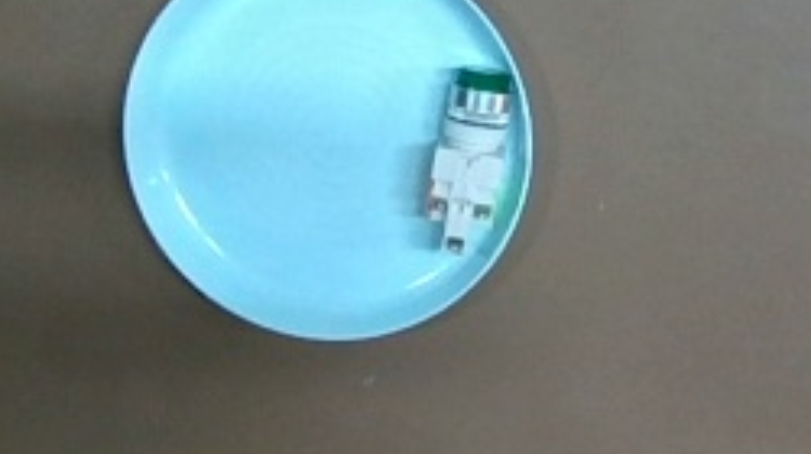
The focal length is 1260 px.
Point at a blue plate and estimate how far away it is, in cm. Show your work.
Position in the image: (290, 79)
Edge pixels: (124, 137), (530, 137)
Span in the image = 530 - 124 = 406 px
Physical span: about 18.6 cm
Depth = focal length * physical span / span in the image = 1260 * 18.6 / 406 = 57.7 cm
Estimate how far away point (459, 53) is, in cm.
57.0
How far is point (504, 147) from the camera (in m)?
0.555
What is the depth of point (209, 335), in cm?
60.4
